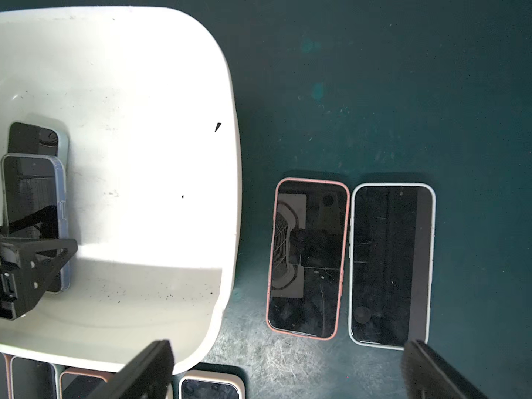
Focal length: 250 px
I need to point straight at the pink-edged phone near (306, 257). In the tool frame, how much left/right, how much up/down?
right 2.5 cm, down 6.3 cm

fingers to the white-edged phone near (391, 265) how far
18.8 cm

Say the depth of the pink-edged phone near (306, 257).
25.8 cm

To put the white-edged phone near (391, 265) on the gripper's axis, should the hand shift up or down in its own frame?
down

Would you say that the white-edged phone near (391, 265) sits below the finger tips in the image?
no

